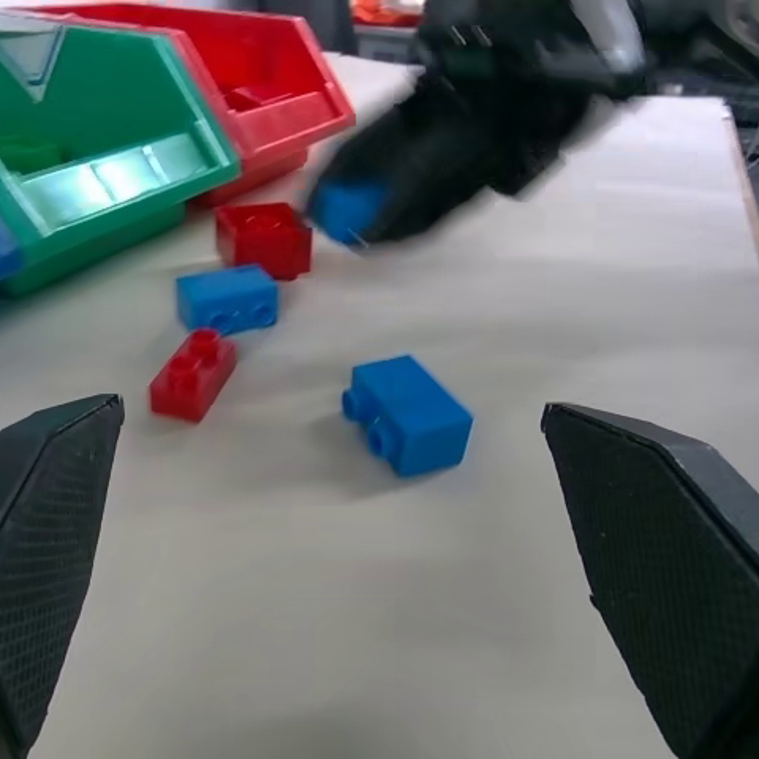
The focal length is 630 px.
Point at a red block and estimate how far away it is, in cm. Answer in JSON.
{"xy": [188, 383], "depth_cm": 18.2}
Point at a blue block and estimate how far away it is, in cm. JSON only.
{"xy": [416, 427], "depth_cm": 16.0}
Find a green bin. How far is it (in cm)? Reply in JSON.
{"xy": [19, 119], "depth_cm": 32.8}
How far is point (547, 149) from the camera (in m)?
0.211
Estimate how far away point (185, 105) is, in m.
0.282
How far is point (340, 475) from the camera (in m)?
0.167
